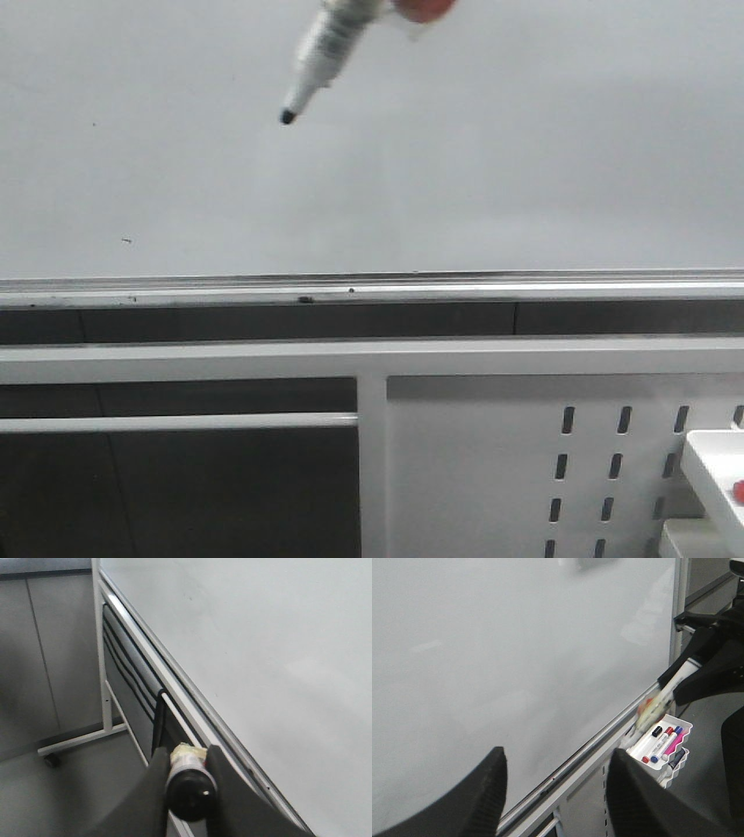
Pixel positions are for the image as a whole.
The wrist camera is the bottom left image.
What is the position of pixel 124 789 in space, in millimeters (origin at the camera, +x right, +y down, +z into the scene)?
(-260, 404, 1170)

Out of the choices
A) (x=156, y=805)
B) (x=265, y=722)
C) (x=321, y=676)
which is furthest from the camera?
(x=265, y=722)

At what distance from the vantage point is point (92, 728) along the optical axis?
1.244 metres

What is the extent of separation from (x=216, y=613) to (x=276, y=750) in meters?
0.176

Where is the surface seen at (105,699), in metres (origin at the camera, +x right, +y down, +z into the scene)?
(-0.329, 0.029, 1.131)

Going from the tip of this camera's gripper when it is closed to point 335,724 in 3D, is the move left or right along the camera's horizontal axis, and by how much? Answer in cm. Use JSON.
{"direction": "right", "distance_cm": 12.3}

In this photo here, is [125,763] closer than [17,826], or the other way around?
[17,826]

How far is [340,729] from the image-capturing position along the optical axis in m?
0.238

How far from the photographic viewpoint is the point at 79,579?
78.6cm

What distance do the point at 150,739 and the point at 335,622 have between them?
549 millimetres

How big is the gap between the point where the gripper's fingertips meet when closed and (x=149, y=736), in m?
0.598

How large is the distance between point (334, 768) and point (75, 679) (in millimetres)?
935

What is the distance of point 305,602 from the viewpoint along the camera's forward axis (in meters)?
0.239

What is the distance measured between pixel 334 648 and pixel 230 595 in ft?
0.449

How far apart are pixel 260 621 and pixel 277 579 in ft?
0.142

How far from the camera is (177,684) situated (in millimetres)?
513

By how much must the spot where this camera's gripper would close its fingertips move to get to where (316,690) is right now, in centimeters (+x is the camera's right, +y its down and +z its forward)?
(11.1, -3.2, 13.2)

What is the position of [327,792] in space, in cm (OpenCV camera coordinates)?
(13.0, 9.4, 26.9)

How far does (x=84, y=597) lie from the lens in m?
0.827

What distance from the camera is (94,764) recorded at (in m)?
1.237

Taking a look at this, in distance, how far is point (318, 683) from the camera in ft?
0.808

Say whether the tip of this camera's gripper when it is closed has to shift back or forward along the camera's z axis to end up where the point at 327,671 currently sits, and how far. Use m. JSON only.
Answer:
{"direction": "forward", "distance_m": 0.119}

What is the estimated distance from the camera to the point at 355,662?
0.702 ft

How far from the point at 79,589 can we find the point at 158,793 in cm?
84.6

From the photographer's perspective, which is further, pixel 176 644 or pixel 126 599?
pixel 126 599

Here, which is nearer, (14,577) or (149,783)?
(149,783)

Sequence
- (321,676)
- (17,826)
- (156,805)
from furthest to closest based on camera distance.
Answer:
(17,826) → (321,676) → (156,805)
